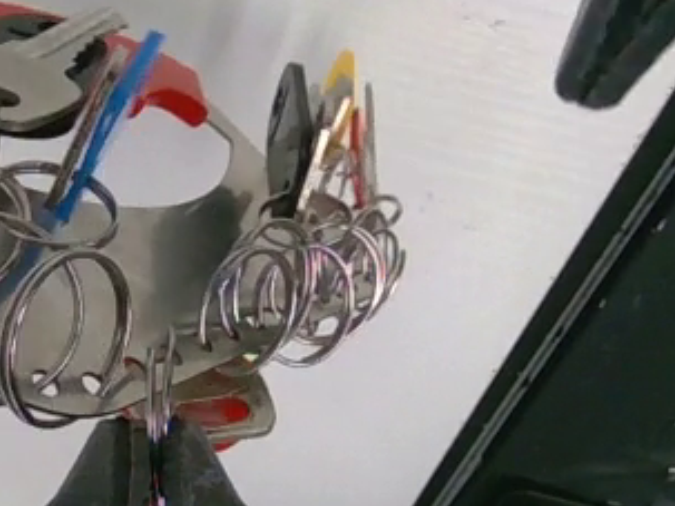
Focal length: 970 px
Input: How much farther away does point x=667, y=192 sit than point x=157, y=5?
[A] 1.5 centimetres [B] 0.7 centimetres [C] 3.2 centimetres [D] 6.6 centimetres
Output: D
Input: What distance separates point x=618, y=199 from the camera?
[A] 15.4 centimetres [B] 24.6 centimetres [C] 39.3 centimetres
Output: C
Input: Between point x=339, y=54 and point x=636, y=366, which is at greater depth?
[A] point x=339, y=54 [B] point x=636, y=366
Output: B
Input: What's the distance to point x=569, y=18 from the camera position?
[A] 13.4 centimetres [B] 34.6 centimetres [C] 55.6 centimetres [D] 21.5 centimetres
Output: B
Input: Could you estimate how far point x=497, y=5 is from the camera?
[A] 72.7 centimetres [B] 34.2 centimetres
Output: B
